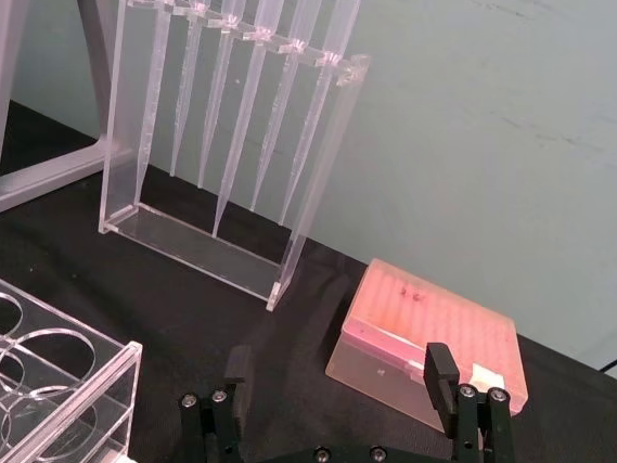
From the lens, the spot at pixel 589,381 is about 38.2 cm away.
From the lens, the spot at pixel 188,268 is about 34.8 cm away.
From the lens, the spot at pixel 383,369 is about 28.3 cm away.
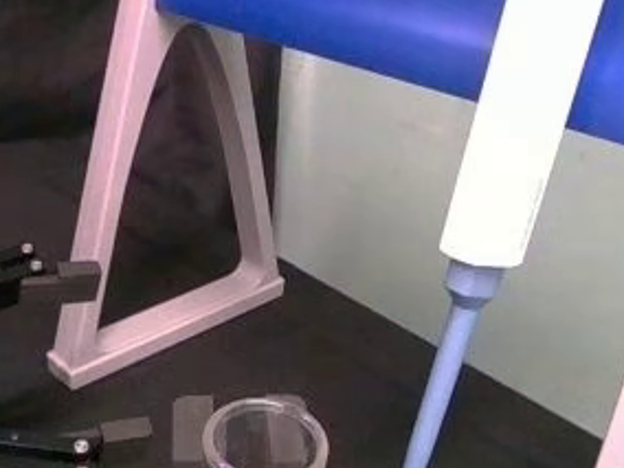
From the lens, the spot at pixel 64,113 is about 80.9 cm away.
From the lens, the spot at pixel 69,106 is about 80.9 cm away.
From the lens, the spot at pixel 102,379 is about 49.3 cm away.
